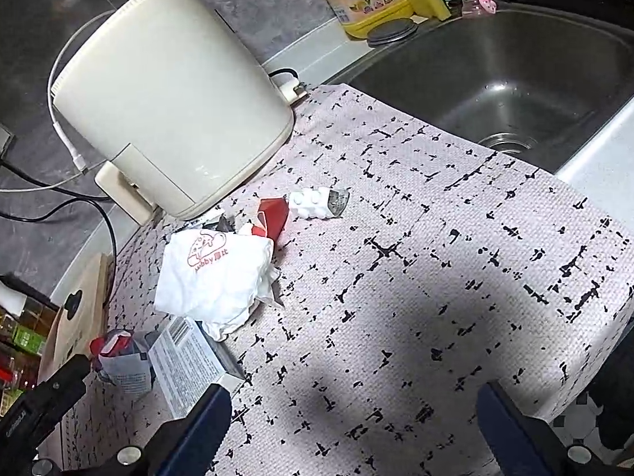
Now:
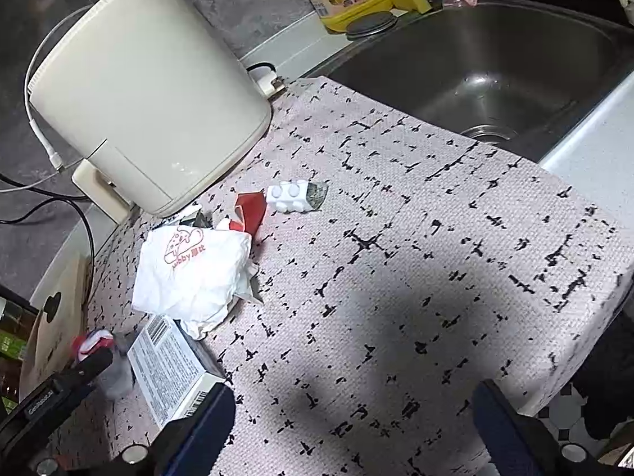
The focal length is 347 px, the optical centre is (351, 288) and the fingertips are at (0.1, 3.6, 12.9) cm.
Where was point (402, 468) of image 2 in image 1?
[414, 472]
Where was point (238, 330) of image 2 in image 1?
[259, 333]
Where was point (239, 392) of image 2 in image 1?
[257, 393]
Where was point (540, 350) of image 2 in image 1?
[552, 359]
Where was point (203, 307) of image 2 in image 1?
[224, 309]
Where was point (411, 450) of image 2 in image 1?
[423, 454]
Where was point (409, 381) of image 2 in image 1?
[424, 386]
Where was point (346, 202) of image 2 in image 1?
[367, 210]
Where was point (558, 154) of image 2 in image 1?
[574, 165]
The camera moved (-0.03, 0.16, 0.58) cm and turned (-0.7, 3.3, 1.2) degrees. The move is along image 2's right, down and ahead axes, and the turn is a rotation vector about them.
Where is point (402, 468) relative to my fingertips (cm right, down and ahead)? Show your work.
Same point in image 1: (414, 472)
Lens distortion: too large to triangulate
Depth ≈ 16.1 cm
Right of the camera ≈ 2.7 cm
Down from the camera ≈ 9.3 cm
From the fingertips = (right, down, depth) − fingertips = (2.7, 9.3, 16.1) − (0.1, 3.6, 12.9) = (2.6, 5.7, 3.2) cm
Between the fingers? no
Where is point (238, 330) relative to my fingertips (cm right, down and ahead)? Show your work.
Same point in image 1: (259, 333)
Lens distortion: small
Without the rotation = (259, 333) rotated by (0.7, -3.3, -1.2) degrees = (238, 332)
Parallax in y = 332 − 330 = 2 px, too small to triangulate
Depth ≈ 25.3 cm
Right of the camera ≈ -8.6 cm
Down from the camera ≈ 3.2 cm
From the fingertips = (right, down, depth) − fingertips = (-8.6, 3.2, 25.3) − (0.1, 3.6, 12.9) = (-8.7, -0.4, 12.4) cm
Between the fingers? no
